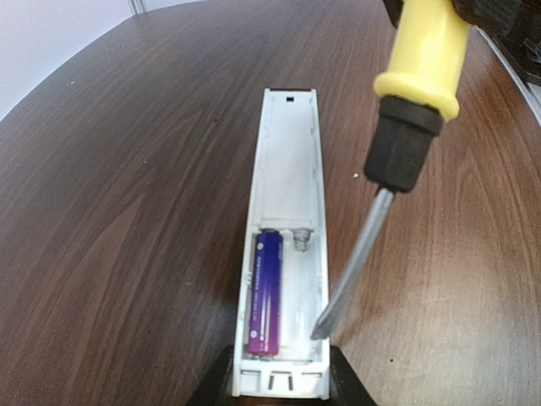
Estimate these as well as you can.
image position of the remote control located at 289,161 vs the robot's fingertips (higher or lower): Higher.
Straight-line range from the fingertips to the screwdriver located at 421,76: 4 inches.
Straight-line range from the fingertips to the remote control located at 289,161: 3 inches.
